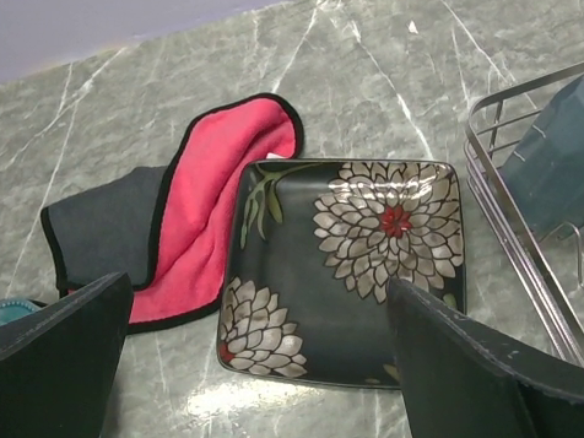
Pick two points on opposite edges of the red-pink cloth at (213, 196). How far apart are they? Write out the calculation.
True size ~ 25.1 cm
Edges: (143, 330), (268, 94)
Apparent size = sqrt((268 - 143)**2 + (330 - 94)**2) = 267 px
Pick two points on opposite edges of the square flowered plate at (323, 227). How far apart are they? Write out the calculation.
True size ~ 19.2 cm
Edges: (229, 266), (464, 277)
Apparent size = sqrt((464 - 229)**2 + (277 - 266)**2) = 235 px
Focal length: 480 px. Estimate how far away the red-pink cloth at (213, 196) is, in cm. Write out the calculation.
Distance from the camera = focal length * true size / apparent size = 480 * 25.1 / 267 = 45.1 cm
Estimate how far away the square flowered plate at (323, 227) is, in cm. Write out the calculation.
Distance from the camera = focal length * true size / apparent size = 480 * 19.2 / 235 = 39.2 cm
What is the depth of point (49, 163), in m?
0.519
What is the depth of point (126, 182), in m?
0.458
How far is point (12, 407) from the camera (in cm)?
8.5
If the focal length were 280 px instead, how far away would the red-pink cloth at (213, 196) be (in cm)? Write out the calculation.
Distance from the camera = focal length * true size / apparent size = 280 * 25.1 / 267 = 26.3 cm
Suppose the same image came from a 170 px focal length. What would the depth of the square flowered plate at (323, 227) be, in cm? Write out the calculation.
Distance from the camera = focal length * true size / apparent size = 170 * 19.2 / 235 = 13.9 cm
